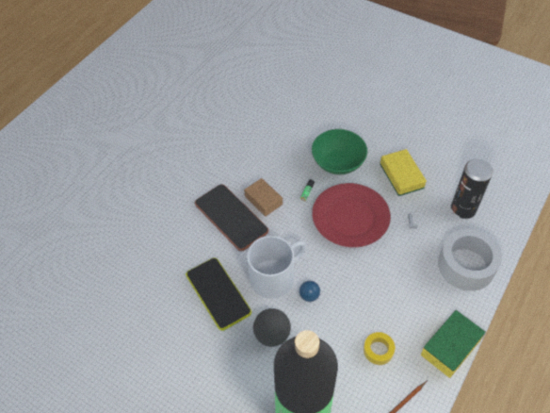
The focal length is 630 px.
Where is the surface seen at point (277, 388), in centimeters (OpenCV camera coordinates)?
(0.3, 25.0, 86.9)

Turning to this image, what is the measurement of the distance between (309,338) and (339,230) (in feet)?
1.584

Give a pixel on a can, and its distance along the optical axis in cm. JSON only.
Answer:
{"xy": [471, 189], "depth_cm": 118.7}

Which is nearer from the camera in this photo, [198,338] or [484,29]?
[198,338]

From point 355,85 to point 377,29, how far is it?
0.215m

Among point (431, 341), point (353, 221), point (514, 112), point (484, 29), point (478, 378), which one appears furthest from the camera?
point (484, 29)

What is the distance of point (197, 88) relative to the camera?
150.1 cm

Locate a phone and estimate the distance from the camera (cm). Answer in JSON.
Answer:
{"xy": [232, 217], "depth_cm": 127.2}

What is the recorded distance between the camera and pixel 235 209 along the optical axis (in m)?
1.283

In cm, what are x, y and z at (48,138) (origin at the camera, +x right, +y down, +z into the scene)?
(-50.5, -15.2, 141.5)

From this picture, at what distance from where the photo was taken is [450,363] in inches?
41.56

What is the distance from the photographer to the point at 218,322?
1.138 meters

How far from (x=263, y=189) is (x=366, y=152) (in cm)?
23.4

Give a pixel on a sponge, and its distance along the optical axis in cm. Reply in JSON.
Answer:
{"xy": [452, 343], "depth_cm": 107.6}

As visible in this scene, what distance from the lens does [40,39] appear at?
2.537 meters

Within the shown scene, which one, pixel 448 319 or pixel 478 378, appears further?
pixel 478 378

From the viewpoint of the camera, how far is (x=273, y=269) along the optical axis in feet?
3.954

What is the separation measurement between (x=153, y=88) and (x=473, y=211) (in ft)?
2.580

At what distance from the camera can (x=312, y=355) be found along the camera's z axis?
792 mm

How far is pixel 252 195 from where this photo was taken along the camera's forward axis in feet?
4.197
